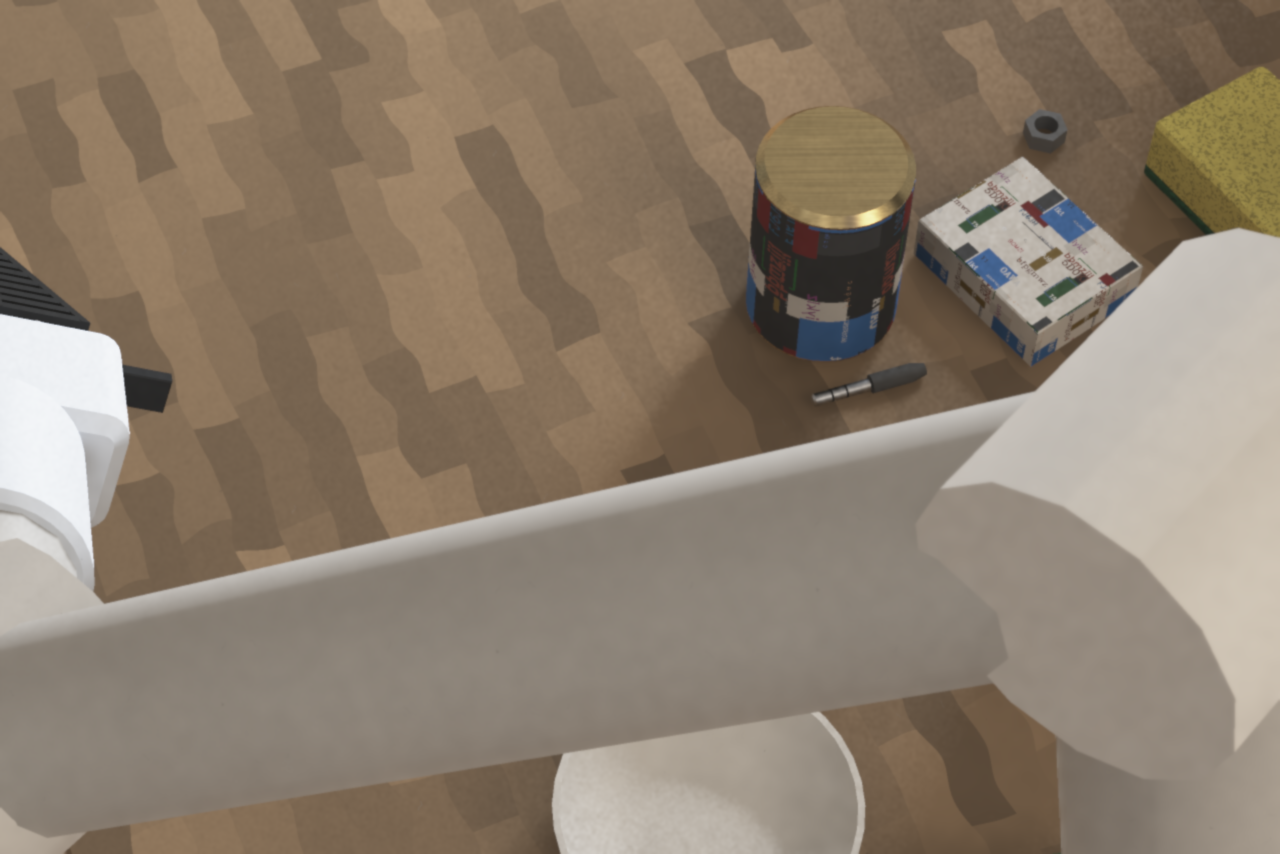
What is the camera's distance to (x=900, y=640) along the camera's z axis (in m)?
0.530

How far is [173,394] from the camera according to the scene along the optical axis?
50.51 inches

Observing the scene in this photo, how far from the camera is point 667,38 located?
141.9cm

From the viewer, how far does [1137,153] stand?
1.376m

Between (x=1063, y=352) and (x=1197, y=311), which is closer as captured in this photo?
(x=1197, y=311)

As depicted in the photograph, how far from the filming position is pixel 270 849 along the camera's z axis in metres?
1.147

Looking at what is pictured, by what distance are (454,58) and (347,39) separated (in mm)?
59

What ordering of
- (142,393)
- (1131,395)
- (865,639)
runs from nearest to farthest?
(1131,395)
(865,639)
(142,393)

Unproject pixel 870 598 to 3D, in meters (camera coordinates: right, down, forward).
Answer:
(0.046, 0.034, 0.529)

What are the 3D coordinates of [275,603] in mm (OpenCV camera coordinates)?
(-85, 41, 622)

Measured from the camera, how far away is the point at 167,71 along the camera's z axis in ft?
4.598

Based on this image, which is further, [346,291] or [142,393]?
[346,291]

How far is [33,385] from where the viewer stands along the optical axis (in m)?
0.830

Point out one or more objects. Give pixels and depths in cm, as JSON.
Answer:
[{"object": "nut", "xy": [1047, 123], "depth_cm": 138.1}, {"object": "plug", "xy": [872, 383], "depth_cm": 128.2}]

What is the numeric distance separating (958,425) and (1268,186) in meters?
0.829

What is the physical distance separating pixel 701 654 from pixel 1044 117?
0.872 metres

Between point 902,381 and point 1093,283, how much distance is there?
4.12 inches

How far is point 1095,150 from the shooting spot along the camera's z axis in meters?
1.377
